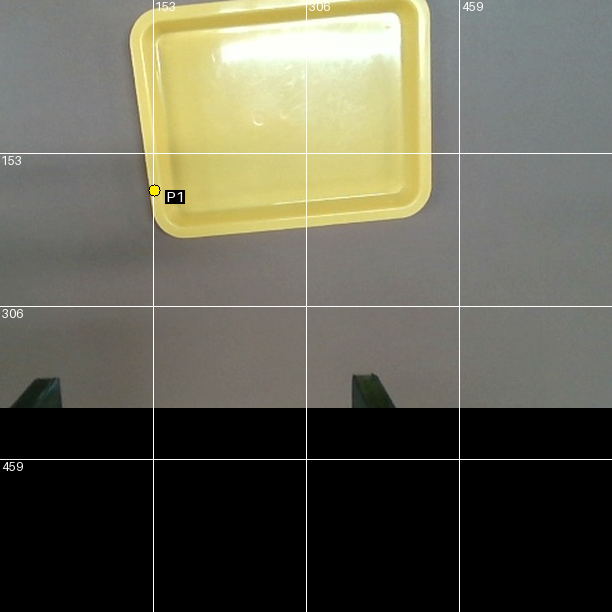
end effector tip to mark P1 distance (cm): 44
